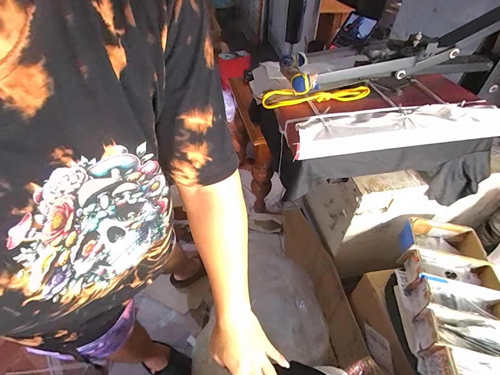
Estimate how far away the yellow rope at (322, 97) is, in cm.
61.8
